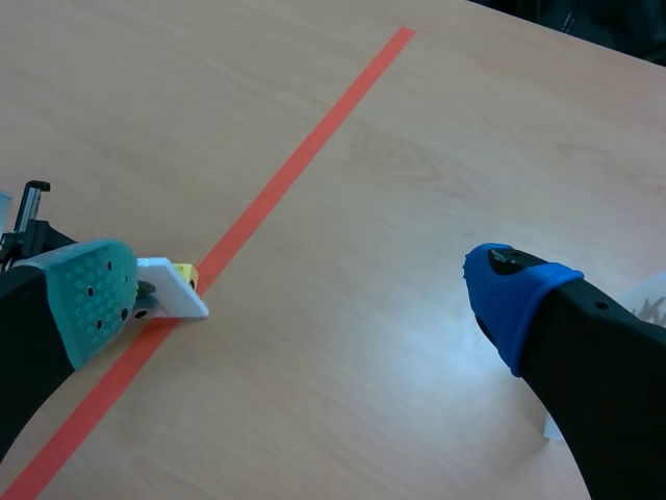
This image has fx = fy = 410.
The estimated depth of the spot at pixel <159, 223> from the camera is 37 centimetres.
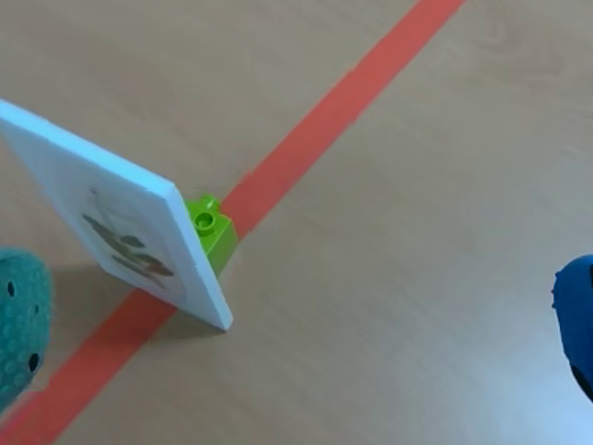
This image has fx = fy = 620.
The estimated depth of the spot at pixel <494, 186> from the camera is 28 centimetres.
